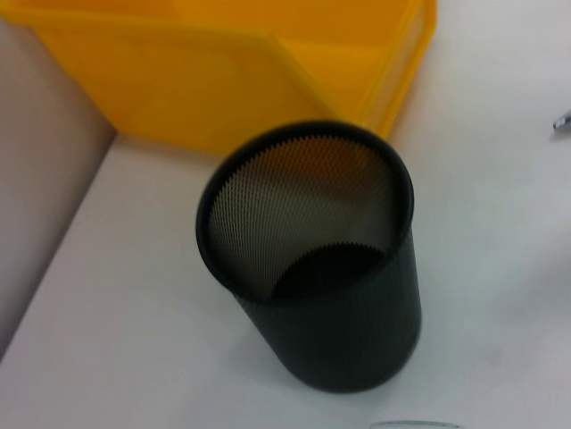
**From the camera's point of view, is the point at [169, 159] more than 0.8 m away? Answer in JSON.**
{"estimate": false}

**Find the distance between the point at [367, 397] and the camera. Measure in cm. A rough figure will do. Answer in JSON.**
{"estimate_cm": 26}

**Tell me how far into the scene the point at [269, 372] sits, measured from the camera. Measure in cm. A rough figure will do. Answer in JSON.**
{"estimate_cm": 28}

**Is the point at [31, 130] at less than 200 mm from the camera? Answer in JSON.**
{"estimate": false}

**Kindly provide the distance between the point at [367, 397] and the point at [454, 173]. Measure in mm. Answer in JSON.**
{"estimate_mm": 138}

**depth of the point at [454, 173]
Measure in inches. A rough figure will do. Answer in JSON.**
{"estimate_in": 13}

